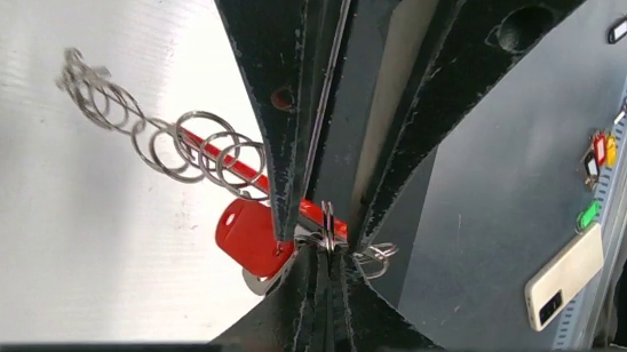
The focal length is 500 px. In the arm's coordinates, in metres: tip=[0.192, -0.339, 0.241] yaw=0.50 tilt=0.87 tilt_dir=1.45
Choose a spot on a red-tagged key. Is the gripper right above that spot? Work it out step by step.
Red-tagged key: pixel (256, 256)
Spot straight below the gripper: (143, 165)
Offset right in the picture ≈ -0.016 m (measured parallel to the ground, though from here the point appears right of the landing spot)
Offset up in the picture ≈ -0.002 m
Picture right, in the arm's axes = (cos(yaw), sin(yaw)) = (cos(0.50), sin(0.50)) = (0.878, 0.479)
Picture up, in the arm's axes = (-sin(yaw), cos(yaw)) = (-0.479, 0.878)
Move = offset right * picture right + offset up * picture up = -0.016 * (0.878, 0.479) + (-0.002) * (-0.479, 0.878) = (-0.013, -0.009) m
New position = tip + move = (0.192, -0.339) + (-0.013, -0.009) = (0.179, -0.348) m
Length of the move = sqrt((-0.013)^2 + (-0.009)^2) = 0.016 m
Lined up (within 0.02 m)? 0.016 < 0.02, so yes
